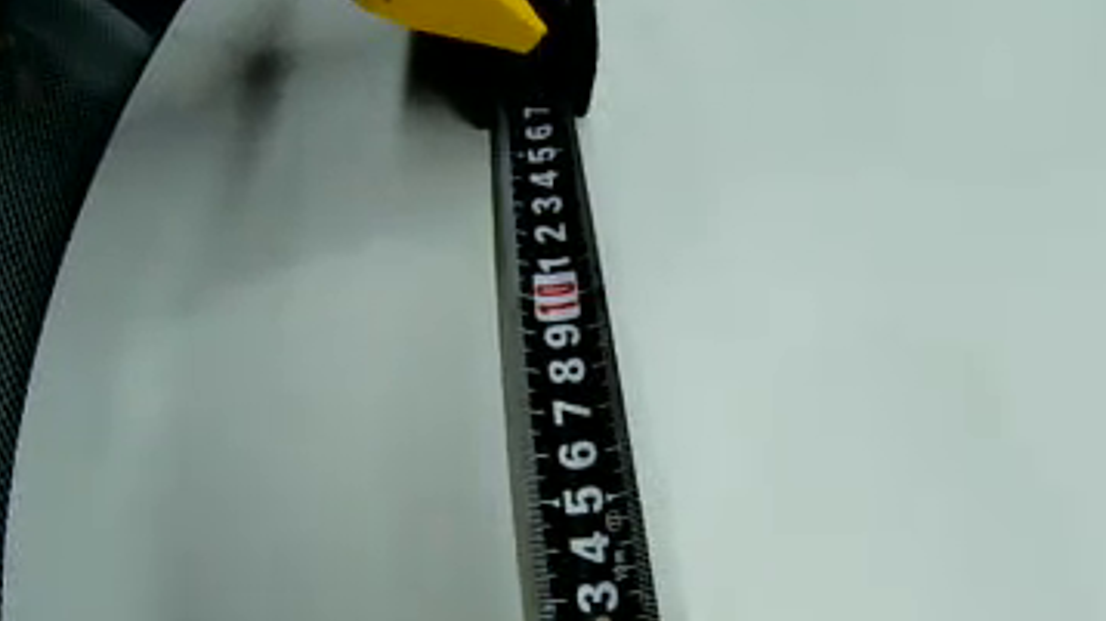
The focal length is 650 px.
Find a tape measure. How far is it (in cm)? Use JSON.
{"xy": [585, 542], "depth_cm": 11.8}
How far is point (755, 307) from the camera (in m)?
0.15
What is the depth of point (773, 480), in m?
0.14
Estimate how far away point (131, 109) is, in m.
0.21
